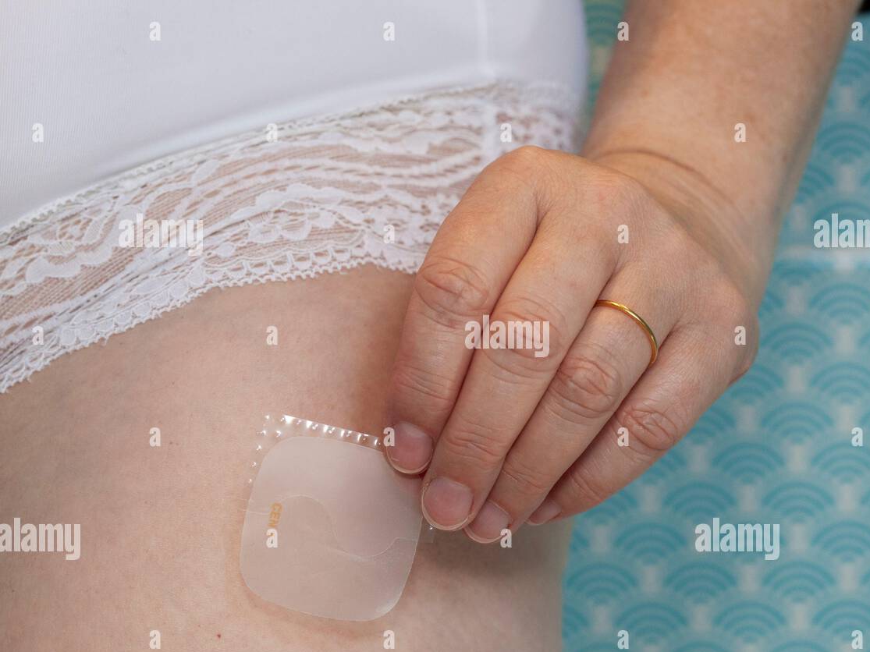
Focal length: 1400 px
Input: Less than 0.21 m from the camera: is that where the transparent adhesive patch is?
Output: no
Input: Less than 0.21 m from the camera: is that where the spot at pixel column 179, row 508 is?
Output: no
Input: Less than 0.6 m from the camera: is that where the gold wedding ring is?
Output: yes
